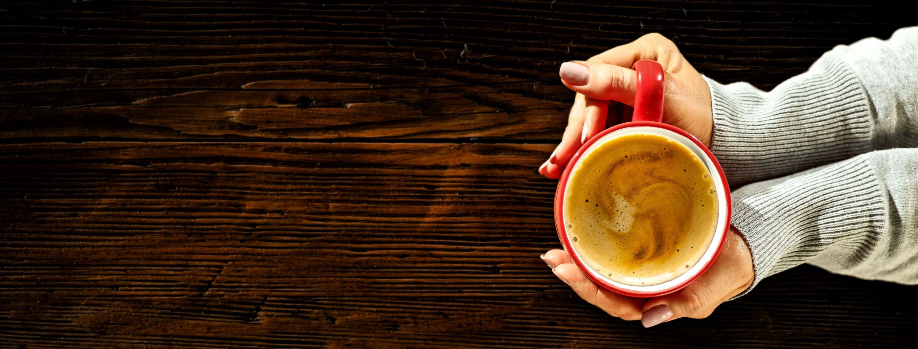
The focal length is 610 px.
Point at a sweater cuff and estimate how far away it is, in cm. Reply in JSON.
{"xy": [785, 122], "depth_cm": 37.8}
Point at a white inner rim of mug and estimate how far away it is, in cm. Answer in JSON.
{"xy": [720, 207], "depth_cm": 31.0}
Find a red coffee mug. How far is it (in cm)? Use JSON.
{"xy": [654, 126], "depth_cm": 30.4}
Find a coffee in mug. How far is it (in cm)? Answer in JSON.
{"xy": [640, 209], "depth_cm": 32.1}
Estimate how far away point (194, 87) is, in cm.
42.5
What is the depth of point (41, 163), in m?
0.43
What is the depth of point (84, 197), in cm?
43.6
